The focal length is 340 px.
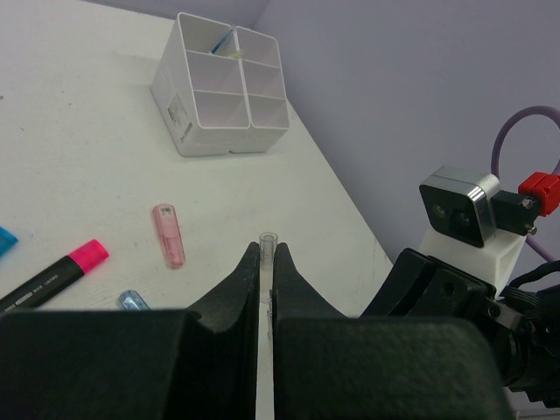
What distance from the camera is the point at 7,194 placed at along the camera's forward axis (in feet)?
1.14

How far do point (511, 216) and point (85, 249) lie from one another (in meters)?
0.37

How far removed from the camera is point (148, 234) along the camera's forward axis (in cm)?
41.9

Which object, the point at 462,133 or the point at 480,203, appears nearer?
the point at 480,203

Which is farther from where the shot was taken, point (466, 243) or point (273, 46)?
point (273, 46)

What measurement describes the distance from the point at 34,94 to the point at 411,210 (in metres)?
0.65

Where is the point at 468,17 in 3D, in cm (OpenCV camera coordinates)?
(30.8, -32.8, 56.8)

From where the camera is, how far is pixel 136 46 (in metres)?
0.57

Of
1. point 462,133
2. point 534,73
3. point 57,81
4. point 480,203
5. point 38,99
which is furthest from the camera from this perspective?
point 462,133

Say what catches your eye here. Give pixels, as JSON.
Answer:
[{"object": "clear cap", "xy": [268, 241]}]

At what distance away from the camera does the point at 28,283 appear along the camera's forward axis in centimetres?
31.2

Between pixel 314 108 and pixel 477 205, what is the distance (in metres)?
0.66

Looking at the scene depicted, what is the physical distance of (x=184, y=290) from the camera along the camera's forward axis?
1.346 ft

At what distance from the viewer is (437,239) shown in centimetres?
22.7

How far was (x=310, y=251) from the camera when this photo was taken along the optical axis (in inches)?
22.61

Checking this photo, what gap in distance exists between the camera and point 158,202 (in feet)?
1.48

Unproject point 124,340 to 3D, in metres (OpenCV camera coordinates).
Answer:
(-0.017, 0.013, 0.035)

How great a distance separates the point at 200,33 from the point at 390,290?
0.47 metres
